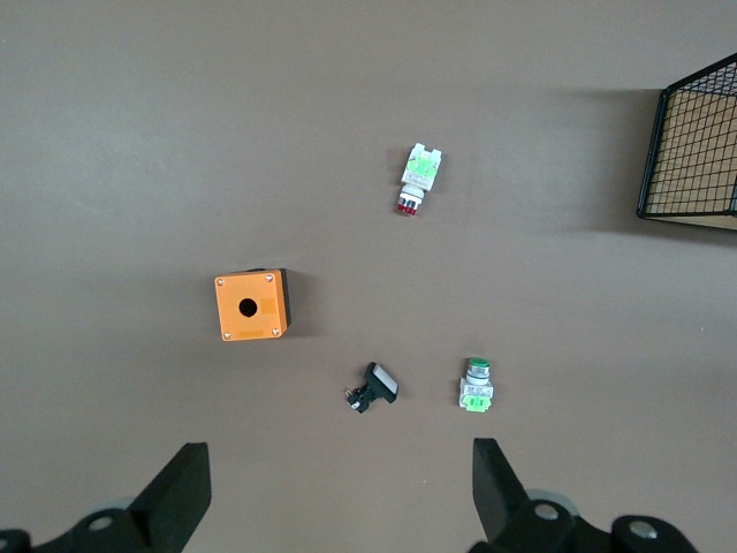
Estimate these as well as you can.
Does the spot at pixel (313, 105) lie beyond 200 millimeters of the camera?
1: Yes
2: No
1
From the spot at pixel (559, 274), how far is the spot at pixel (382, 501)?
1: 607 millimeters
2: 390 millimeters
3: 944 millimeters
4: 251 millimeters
2
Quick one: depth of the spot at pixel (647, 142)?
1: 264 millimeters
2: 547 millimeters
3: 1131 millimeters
2
